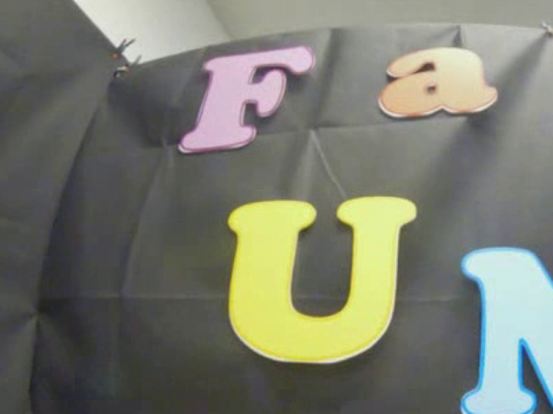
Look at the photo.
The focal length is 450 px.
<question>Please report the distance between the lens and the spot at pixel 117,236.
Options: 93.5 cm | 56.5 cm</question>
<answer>93.5 cm</answer>
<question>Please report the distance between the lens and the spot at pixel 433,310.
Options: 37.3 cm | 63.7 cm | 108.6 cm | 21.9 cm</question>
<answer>63.7 cm</answer>
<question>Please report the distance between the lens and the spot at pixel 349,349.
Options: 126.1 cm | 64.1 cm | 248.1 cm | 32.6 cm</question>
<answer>64.1 cm</answer>
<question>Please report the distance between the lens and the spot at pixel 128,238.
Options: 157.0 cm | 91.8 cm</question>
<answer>91.8 cm</answer>
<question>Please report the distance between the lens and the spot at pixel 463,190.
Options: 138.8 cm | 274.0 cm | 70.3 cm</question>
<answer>70.3 cm</answer>
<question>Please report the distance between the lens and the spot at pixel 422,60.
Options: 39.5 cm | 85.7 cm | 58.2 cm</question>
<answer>85.7 cm</answer>
